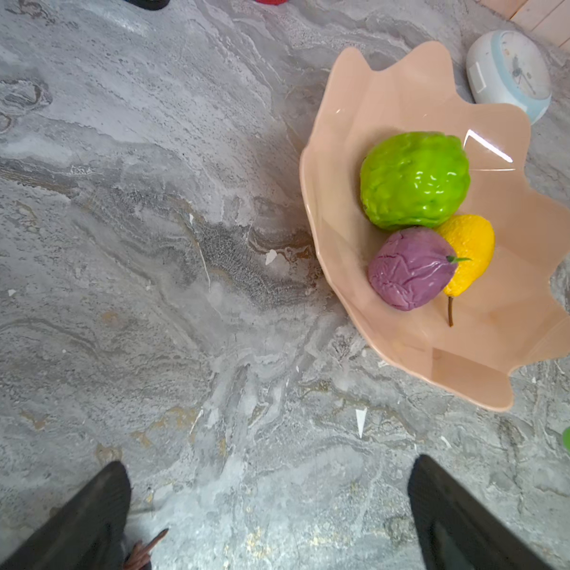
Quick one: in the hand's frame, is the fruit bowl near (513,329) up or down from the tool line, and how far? 4.9 centimetres down
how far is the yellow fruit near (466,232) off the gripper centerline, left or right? 15.3 centimetres to the right
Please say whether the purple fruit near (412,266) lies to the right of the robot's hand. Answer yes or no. Yes
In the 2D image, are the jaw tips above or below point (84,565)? Above
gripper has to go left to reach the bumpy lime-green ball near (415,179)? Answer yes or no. No
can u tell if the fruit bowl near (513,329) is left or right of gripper Right
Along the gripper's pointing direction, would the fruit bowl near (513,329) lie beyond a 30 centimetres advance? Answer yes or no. No
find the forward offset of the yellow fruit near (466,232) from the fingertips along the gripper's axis 17.4 centimetres
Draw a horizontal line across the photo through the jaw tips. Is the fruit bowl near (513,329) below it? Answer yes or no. No
